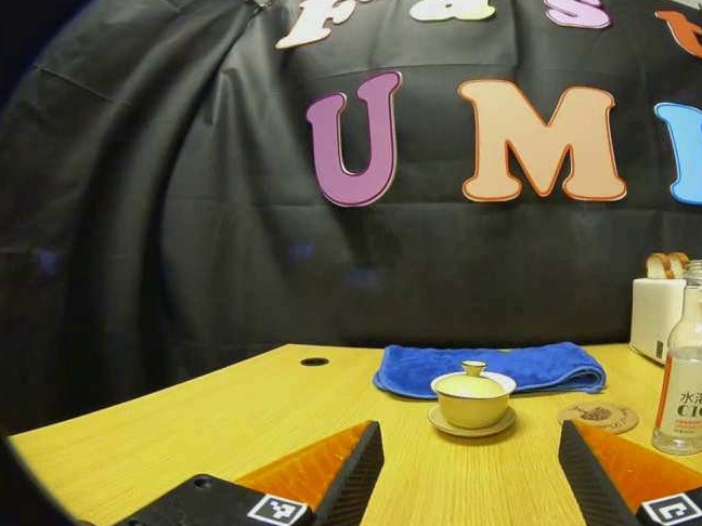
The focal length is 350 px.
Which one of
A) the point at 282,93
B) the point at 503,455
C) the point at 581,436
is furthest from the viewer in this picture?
the point at 282,93

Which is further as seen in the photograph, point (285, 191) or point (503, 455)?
point (285, 191)

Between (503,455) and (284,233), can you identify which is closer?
(503,455)

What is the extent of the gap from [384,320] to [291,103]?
65.0 cm

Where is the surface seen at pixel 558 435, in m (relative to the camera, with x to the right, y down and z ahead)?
(0.185, 0.193, 0.249)

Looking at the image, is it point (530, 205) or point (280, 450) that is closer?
point (280, 450)

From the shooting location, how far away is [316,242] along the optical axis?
773 mm

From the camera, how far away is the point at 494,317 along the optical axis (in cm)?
64.2

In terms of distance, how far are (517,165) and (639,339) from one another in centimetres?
45.9

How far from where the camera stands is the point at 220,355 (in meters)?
0.761

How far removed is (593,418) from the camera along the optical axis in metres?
0.258

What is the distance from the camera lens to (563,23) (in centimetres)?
56.6

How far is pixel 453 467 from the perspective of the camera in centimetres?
23.6

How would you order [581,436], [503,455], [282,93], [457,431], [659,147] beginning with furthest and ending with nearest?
1. [282,93]
2. [659,147]
3. [457,431]
4. [503,455]
5. [581,436]

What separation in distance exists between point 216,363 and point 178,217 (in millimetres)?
385

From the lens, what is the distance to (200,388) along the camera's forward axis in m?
0.469

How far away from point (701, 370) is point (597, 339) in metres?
0.489

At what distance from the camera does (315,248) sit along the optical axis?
0.774 meters

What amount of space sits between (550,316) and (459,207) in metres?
0.314

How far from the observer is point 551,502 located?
0.155 meters

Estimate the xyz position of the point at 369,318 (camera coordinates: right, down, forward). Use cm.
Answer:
(3.8, 13.5, 74.0)

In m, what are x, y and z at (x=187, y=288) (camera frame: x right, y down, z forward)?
(-0.390, 0.059, 0.749)

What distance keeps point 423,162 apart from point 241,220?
445 mm
